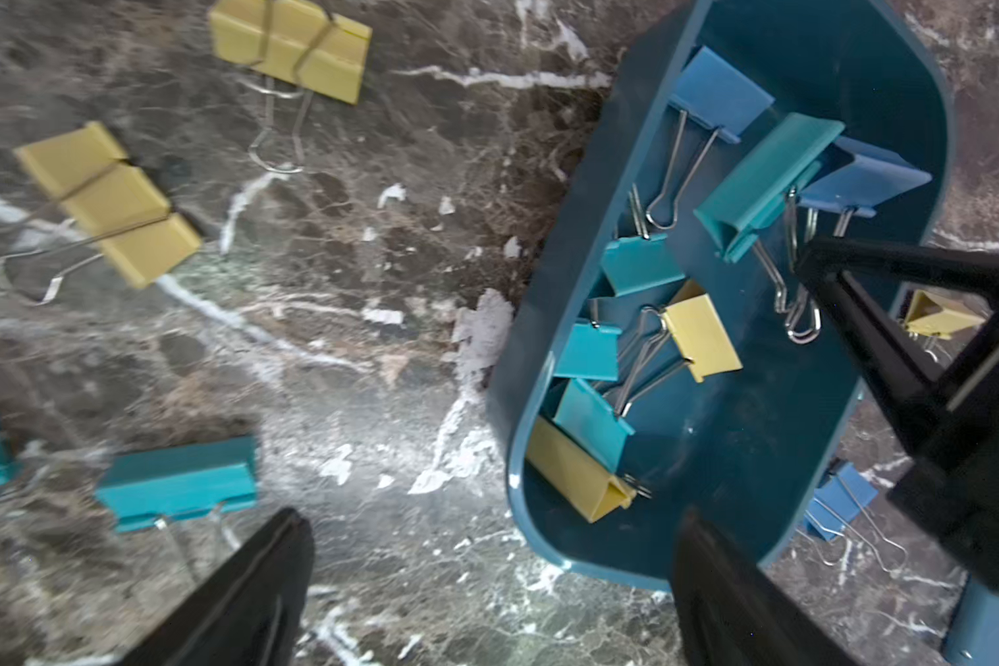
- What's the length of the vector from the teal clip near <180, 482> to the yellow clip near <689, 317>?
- 239 millimetres.
